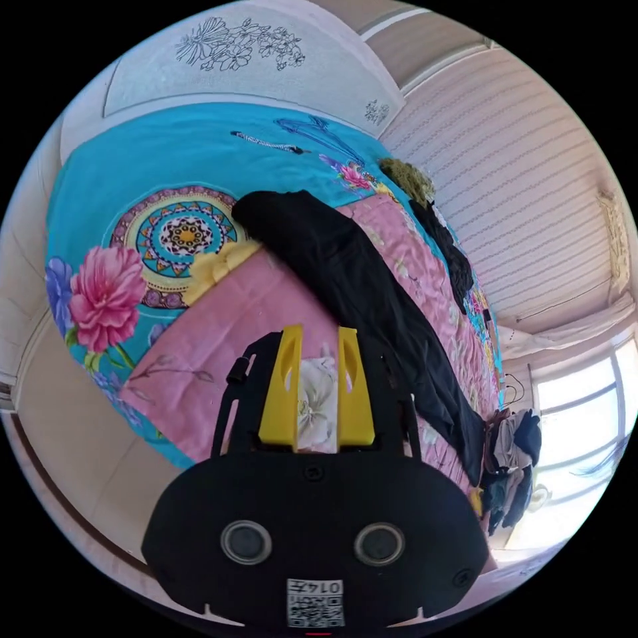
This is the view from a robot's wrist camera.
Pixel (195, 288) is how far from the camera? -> 201 mm
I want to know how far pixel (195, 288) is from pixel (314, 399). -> 212 mm
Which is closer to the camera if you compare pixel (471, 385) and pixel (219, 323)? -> pixel (219, 323)
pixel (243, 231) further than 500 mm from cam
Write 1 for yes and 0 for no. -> 0
